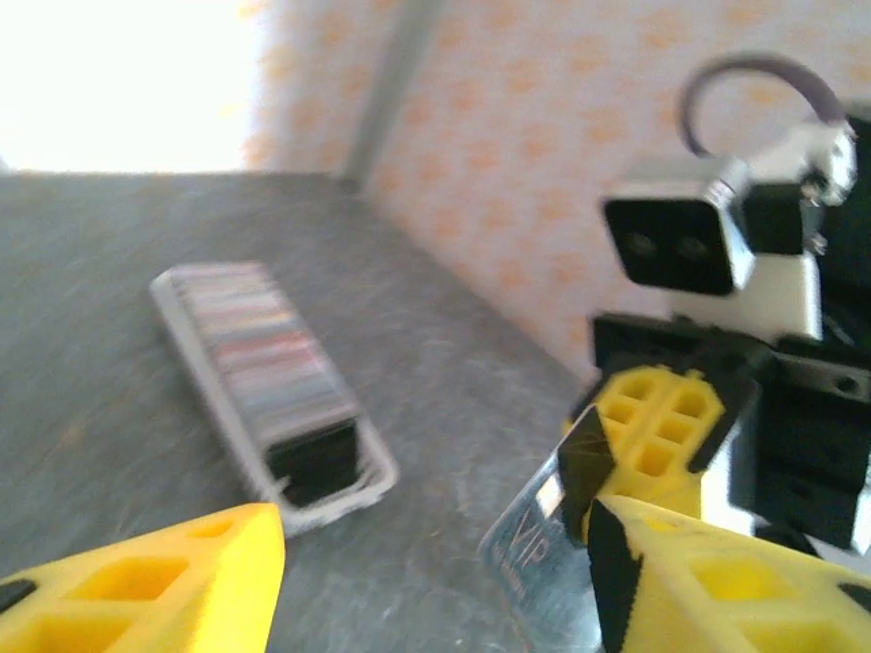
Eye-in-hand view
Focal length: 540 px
Prompt: How far off is the long white tray at 342,505 from the hand's fingertips (mm)?
Response: ~299 mm.

